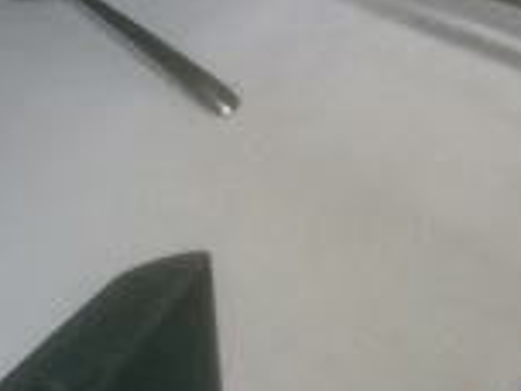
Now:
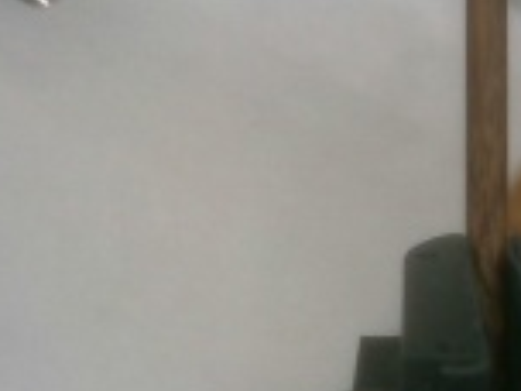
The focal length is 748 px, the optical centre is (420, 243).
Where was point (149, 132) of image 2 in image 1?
[306, 218]
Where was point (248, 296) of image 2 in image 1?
[384, 364]
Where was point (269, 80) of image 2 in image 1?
[413, 177]
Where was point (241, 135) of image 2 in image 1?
[386, 223]
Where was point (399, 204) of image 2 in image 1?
out of view
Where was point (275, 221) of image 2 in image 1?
[413, 298]
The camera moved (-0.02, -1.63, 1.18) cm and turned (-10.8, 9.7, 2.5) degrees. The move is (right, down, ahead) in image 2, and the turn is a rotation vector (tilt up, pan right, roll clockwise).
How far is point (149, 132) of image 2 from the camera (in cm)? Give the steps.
In image 1: (306, 218)
Lens distortion: small
With the camera's turn undone = (306, 218) rotated by (10.8, -9.7, -2.5) degrees = (162, 78)
Parallax in y = 78 − 132 = -54 px
Pixels from centre = 78 − 243 = -165 px
Depth = (focal length × move down − pixels from centre × move ahead) ÷ parallax = (748 × (-1.63) − (-165) × 1.18) ÷ (-54) = (-1219.24 − (-194.7)) ÷ (-54) = -1024.54 ÷ (-54) = 19.0 cm
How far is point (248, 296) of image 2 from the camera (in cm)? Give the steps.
In image 1: (384, 364)
Lens distortion: small
With the camera's turn undone = (384, 364) rotated by (10.8, -9.7, -2.5) degrees = (258, 227)
Parallax in y = 227 − 296 = -69 px
Pixels from centre = 227 − 243 = -16 px
Depth = (focal length × move down − pixels from centre × move ahead) ÷ parallax = (748 × (-1.63) − (-16) × 1.18) ÷ (-69) = (-1219.24 − (-18.88)) ÷ (-69) = -1200.36 ÷ (-69) = 17.4 cm
